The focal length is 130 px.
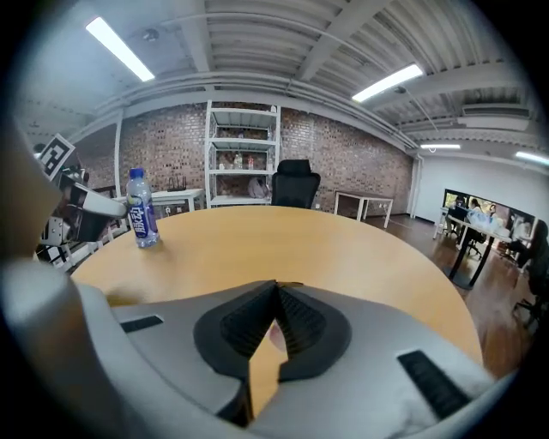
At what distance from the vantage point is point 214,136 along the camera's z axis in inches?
75.15

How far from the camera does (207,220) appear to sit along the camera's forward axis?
53.4cm

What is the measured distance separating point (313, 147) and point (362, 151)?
1544 millimetres

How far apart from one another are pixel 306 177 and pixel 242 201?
1.029 meters

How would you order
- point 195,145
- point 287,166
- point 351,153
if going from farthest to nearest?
point 351,153, point 195,145, point 287,166

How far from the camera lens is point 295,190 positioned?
1280mm

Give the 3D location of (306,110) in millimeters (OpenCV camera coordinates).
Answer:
(675, -2277, 2253)

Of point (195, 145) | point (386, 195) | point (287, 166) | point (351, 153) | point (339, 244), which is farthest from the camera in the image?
point (386, 195)

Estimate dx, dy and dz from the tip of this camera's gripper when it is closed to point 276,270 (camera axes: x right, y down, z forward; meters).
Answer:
(0.011, 0.059, 0.160)

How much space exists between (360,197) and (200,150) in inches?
122.66

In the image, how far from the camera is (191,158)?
6.792ft

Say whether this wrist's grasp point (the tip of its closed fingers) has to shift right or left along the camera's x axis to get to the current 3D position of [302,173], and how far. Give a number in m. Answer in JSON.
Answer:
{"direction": "right", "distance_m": 0.279}

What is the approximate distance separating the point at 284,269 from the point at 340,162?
3258 mm

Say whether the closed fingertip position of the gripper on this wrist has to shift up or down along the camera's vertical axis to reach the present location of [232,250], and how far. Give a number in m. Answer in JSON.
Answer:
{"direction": "down", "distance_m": 0.034}

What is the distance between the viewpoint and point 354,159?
285.2 centimetres

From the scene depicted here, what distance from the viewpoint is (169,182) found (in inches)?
80.98

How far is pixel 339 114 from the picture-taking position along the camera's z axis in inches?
94.93

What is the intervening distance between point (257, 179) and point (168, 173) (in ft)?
5.904

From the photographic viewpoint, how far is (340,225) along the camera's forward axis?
0.492 m

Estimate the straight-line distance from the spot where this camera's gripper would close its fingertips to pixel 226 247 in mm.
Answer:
274

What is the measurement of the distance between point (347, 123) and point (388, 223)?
2.832 m

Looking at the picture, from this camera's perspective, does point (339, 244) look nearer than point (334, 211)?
Yes

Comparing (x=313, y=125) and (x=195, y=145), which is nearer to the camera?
(x=195, y=145)

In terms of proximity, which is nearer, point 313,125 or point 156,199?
point 156,199

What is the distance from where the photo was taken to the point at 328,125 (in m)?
2.471

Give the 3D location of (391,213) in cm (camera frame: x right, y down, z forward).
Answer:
(421.2, -17.9, 378.1)

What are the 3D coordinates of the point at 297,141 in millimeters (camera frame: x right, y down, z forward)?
(460, -1570, 2418)
